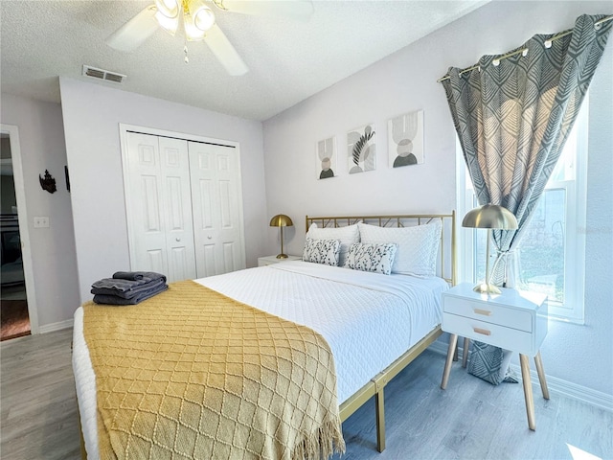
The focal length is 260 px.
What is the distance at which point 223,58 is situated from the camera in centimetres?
180

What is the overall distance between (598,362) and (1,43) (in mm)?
4600

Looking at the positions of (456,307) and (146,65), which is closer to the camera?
(456,307)

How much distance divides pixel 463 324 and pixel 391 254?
688mm

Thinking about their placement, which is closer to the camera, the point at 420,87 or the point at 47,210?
the point at 420,87

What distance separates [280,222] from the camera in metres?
3.40

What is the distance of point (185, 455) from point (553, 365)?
2200 mm

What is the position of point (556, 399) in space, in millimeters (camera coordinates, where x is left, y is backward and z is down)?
(-1551, -1643, 1051)

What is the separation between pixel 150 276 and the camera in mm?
1891

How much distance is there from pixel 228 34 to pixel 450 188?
2103mm

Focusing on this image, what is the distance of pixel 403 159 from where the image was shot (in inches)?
93.4

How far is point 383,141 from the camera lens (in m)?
2.52

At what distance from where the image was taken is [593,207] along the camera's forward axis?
5.05 feet

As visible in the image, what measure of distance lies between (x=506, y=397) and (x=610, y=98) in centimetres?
185

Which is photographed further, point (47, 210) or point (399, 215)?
point (47, 210)

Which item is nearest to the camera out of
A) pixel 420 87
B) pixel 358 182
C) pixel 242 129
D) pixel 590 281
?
pixel 590 281

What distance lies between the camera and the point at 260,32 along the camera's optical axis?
200cm

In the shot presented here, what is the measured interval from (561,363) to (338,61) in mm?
2877

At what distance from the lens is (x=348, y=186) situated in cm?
289

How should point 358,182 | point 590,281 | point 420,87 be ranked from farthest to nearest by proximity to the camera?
point 358,182
point 420,87
point 590,281

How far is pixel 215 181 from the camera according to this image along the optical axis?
3.55m

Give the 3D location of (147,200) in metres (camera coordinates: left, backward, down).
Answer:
(1.82, -3.03, -0.34)

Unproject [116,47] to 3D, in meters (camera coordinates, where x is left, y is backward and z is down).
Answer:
(1.18, -1.64, -1.14)
